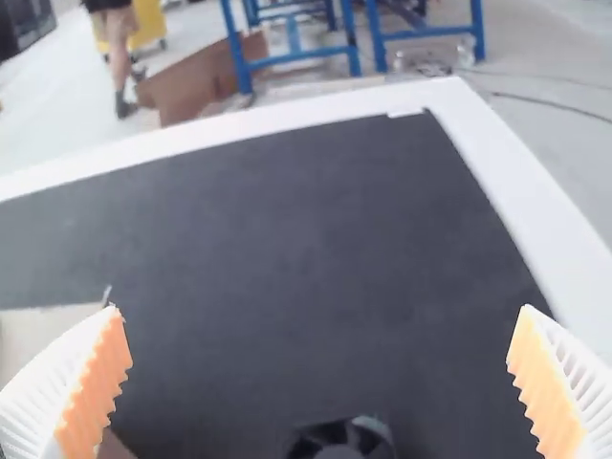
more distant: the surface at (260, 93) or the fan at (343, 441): surface at (260, 93)
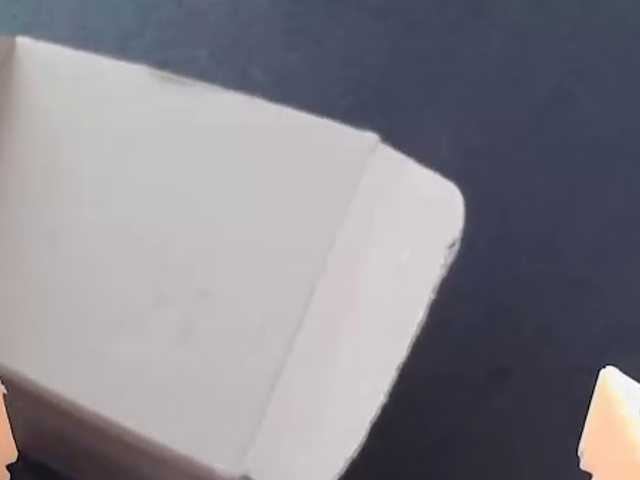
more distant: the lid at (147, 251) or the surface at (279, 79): surface at (279, 79)
